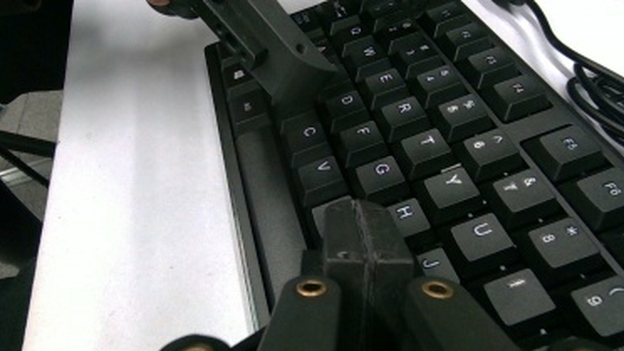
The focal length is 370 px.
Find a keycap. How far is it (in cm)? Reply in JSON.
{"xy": [606, 197], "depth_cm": 10.6}
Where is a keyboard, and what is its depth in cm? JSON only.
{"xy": [438, 135], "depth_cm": 13.2}
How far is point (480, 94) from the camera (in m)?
0.14
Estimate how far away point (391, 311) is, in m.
0.07
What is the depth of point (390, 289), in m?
0.07
